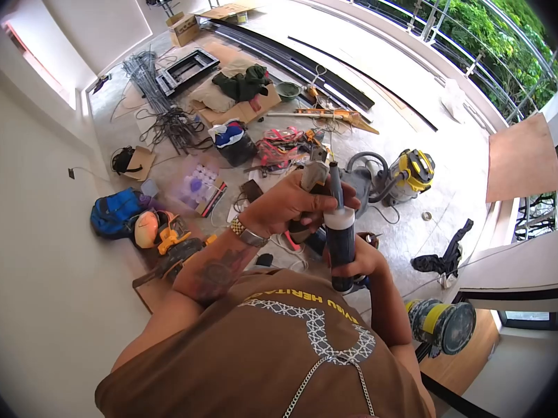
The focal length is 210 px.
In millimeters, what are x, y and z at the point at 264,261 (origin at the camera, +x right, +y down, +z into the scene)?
(-96, 365, 1440)

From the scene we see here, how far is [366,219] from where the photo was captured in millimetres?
1529

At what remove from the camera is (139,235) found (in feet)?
4.224

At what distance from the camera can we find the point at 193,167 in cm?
136.1

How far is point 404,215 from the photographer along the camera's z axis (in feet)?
5.040

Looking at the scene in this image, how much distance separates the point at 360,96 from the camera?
1828mm

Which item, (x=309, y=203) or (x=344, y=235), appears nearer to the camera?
(x=309, y=203)

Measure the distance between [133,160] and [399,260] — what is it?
2471 mm

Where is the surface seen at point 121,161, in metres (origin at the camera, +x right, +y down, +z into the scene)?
(-1.508, -0.455, 1.619)

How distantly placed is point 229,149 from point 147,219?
794 mm

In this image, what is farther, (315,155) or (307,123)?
(307,123)

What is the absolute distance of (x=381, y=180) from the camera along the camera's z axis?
4.878 feet

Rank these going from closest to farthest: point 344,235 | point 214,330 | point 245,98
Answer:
point 214,330 < point 344,235 < point 245,98

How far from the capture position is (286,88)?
1755mm

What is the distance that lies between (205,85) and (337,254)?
1.624 m

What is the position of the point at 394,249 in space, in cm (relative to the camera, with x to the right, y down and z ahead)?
(89.9, 31.5, 147.2)

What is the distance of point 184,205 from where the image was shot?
4.791ft

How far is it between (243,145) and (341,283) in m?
1.389

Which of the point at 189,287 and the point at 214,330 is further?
the point at 189,287

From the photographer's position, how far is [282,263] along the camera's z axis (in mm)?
1449

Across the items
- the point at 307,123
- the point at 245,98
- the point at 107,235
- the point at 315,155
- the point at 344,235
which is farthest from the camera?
the point at 307,123

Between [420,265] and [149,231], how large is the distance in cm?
204.8

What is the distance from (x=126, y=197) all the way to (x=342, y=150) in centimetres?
184.9
